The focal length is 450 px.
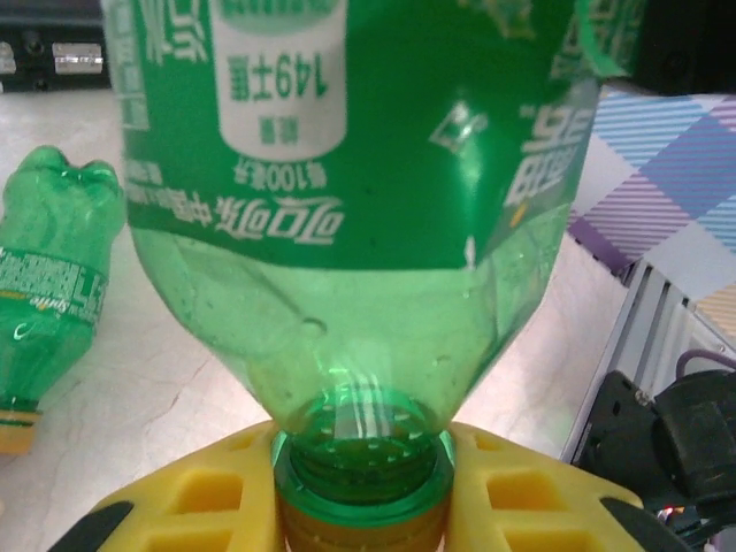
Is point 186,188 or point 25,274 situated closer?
point 186,188

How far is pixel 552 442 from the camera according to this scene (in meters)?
0.37

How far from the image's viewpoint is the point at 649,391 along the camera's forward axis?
0.45 metres

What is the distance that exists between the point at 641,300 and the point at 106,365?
0.55 meters

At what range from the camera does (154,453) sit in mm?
255

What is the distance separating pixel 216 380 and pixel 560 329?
33.1 centimetres

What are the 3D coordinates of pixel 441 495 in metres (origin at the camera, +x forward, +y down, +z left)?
(0.068, 0.033, -0.012)

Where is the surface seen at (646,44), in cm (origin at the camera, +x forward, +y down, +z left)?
(8.8, -4.6, -5.6)

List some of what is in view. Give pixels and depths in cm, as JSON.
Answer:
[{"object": "green plastic bottle", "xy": [345, 171], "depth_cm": 5.0}]

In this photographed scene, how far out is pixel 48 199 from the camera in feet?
0.79

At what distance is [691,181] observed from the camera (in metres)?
0.51

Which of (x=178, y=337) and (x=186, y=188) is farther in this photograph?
(x=178, y=337)

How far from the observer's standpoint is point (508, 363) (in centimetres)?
39.6

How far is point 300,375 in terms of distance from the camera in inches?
2.40

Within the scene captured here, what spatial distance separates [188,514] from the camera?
0.06 metres

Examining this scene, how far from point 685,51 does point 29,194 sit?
284 millimetres

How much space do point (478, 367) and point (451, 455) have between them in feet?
0.06

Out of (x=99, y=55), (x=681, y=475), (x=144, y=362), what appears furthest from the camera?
(x=99, y=55)
